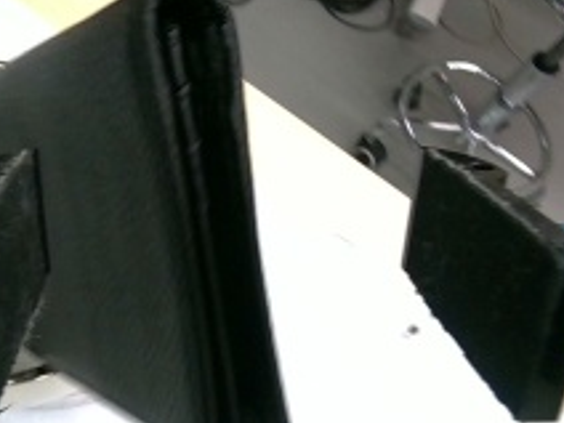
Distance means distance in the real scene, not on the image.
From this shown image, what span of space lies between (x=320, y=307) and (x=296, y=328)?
0.065ft

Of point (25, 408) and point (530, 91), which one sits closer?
point (25, 408)

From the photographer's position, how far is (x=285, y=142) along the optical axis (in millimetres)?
396

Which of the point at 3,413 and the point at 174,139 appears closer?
the point at 174,139

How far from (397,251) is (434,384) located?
0.288 ft

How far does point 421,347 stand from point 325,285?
0.204ft

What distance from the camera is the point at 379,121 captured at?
4.275 feet

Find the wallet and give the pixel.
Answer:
[150,208]

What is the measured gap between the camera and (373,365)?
1.061ft

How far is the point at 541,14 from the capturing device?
1672mm

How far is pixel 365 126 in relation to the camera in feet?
4.22

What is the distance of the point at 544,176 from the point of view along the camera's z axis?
1248 mm

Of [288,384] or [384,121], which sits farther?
[384,121]

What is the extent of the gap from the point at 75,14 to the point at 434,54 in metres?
1.22

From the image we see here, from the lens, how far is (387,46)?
1424 millimetres

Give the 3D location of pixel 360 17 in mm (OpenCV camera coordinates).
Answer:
(181, -466, 1447)

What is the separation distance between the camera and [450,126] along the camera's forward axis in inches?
47.79

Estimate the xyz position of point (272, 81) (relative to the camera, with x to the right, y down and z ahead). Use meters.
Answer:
(-0.024, -0.281, 1.267)
